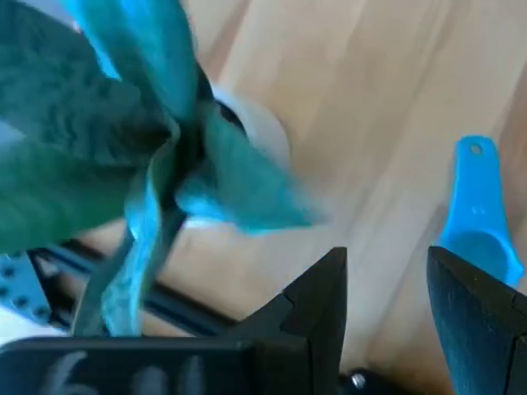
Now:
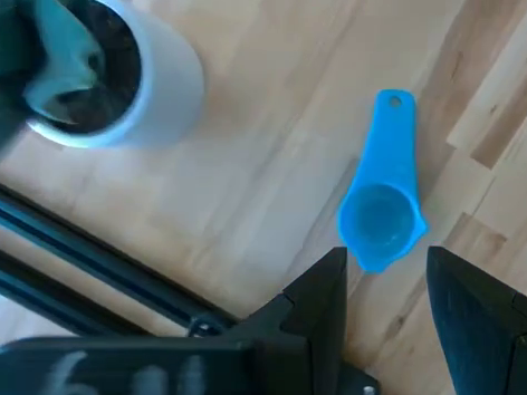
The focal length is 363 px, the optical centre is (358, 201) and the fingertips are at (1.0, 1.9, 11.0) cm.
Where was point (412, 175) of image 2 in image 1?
[501, 216]
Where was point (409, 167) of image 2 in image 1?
[497, 209]
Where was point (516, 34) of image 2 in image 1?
out of view
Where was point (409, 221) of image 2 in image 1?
[503, 264]
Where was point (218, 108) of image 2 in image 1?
[304, 173]
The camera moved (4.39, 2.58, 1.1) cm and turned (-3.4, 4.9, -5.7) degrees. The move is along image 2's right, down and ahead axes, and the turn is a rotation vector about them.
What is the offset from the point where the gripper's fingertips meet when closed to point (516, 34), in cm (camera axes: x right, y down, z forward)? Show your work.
Match in image 1: out of view, so can't triangulate
Depth ≈ 27.3 cm
Right of the camera ≈ 12.0 cm
Down from the camera ≈ -12.8 cm
Offset = (right, down, depth) - fingertips = (12.0, -12.8, 27.3) - (1.0, 1.9, 11.0) = (11.0, -14.7, 16.3) cm
Is that point where the fingertips would close? no
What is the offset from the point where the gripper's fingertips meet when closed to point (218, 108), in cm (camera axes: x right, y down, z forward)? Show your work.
Match in image 1: (304, 173)
Lens distortion: small
Corrected for the turn = (304, 173) rotated by (3.4, -4.9, 5.7) degrees = (276, 144)
Shift in x = 276 - 218 = 58 px
Pixels from centre = 276 - 358 = -82 px
Depth = (focal length * move right - pixels from centre * move ahead) / shift = (363 * 4.39 - (-82) * 1.1) / 58 = (1593.57 - (-90.2)) / 58 = 1683.77 / 58 = 29.0 cm
Right of the camera = (x - centre x) * depth / focal length = (218 - 358) * 29.0 / 363 = -11.2 cm
Down from the camera = (y - centre y) * depth / focal length = (108 - 201) * 29.0 / 363 = -7.4 cm
Offset = (right, down, depth) - fingertips = (-11.2, -7.4, 29.0) - (1.0, 1.9, 11.0) = (-12.2, -9.3, 18.0) cm
Is that point where the fingertips would close? no
